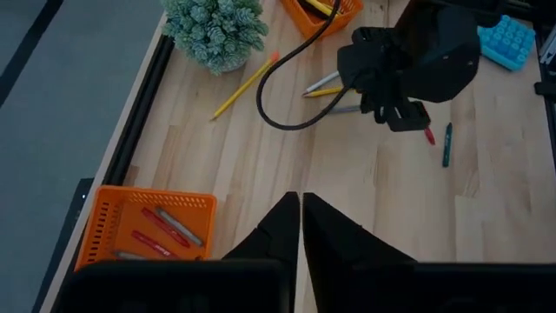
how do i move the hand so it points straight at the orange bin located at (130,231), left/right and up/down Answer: 22.0 centimetres left, 17.4 centimetres down
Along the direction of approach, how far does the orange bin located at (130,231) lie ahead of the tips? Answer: 23.7 centimetres
